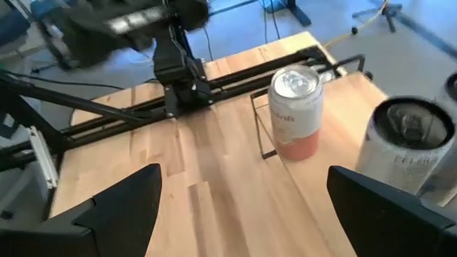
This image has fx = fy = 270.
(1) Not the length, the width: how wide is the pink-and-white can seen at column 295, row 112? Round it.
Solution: 6 cm
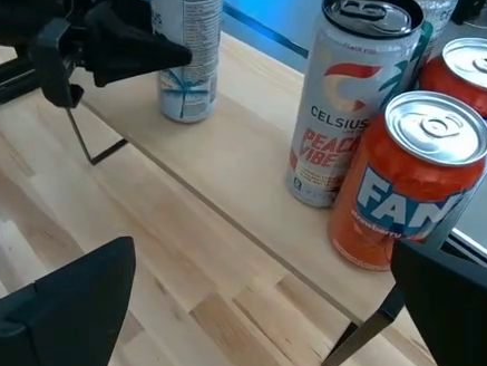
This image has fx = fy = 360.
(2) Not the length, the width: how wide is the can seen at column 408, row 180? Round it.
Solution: 6 cm
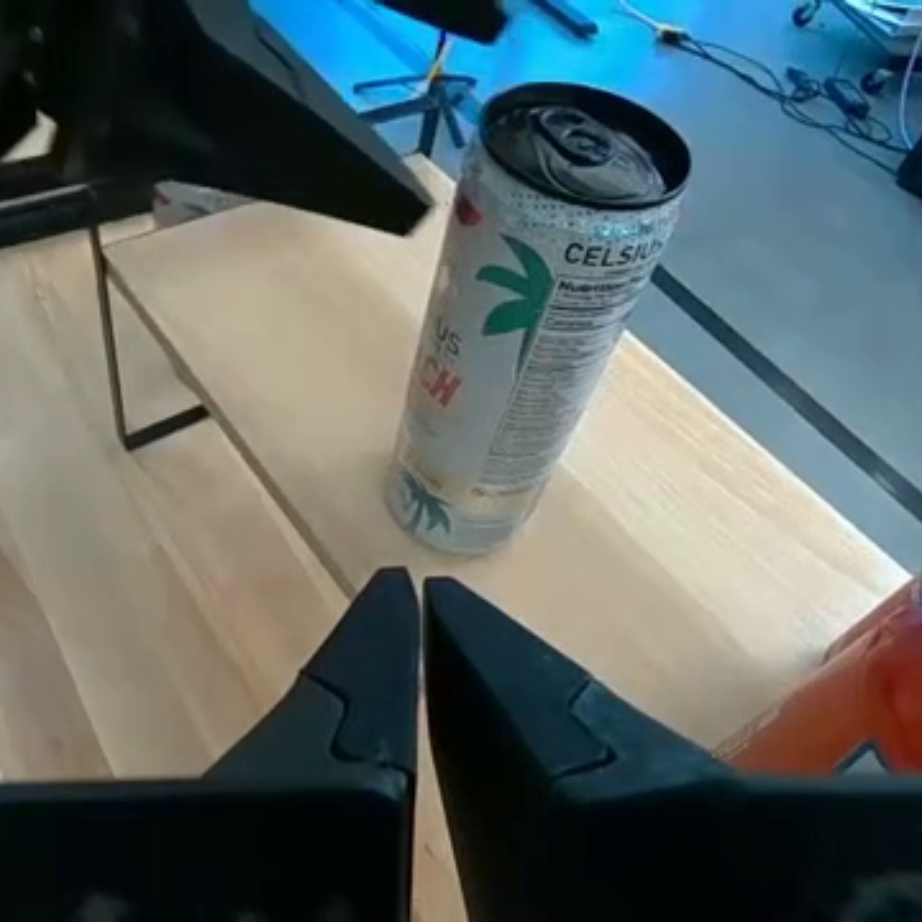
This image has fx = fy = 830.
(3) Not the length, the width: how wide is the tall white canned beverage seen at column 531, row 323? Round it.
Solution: 5 cm
